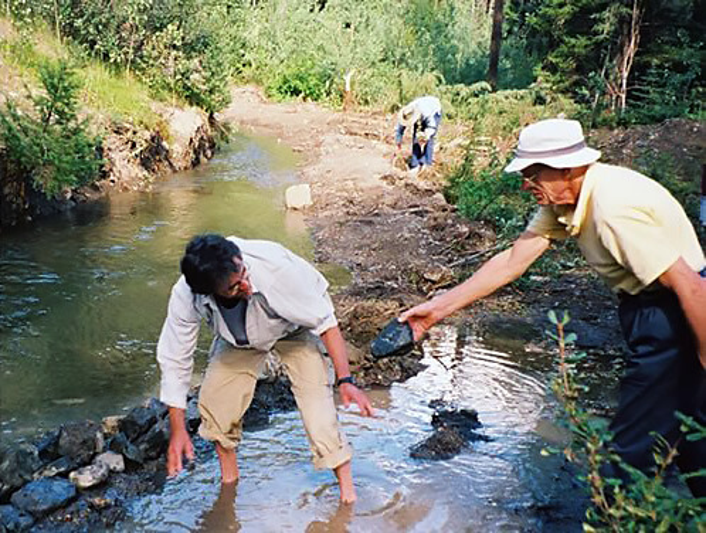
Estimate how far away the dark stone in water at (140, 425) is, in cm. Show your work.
Opposite edges: (126, 438), (155, 411)
Real size ≈ 24.8 cm
Apparent size = √((155 − 126)² + (438 − 411)²) = 40 px
Focal length ≈ 750 px
Depth = focal length × real size / apparent size = 750 × 24.8 / 40 = 465.0 cm
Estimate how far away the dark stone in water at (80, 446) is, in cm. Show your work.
Opposite edges: (57, 443), (103, 443)
Real size ≈ 27.2 cm
Apparent size = 103 − 57 = 46 px
Depth = focal length × real size / apparent size = 750 × 27.2 / 46 = 443.5 cm
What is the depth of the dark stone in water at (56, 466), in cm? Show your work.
Opposite edges: (42, 476), (73, 459)
Real size ≈ 20.4 cm
Apparent size = √((73 − 42)² + (476 − 459)²) = 35 px
Depth = focal length × real size / apparent size = 750 × 20.4 / 35 = 437.1 cm
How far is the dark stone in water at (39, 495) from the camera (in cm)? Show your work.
Opposite edges: (17, 508), (71, 482)
Real size ≈ 31.6 cm
Apparent size = √((71 − 17)² + (508 − 482)²) = 60 px
Depth = focal length × real size / apparent size = 750 × 31.6 / 60 = 395.0 cm
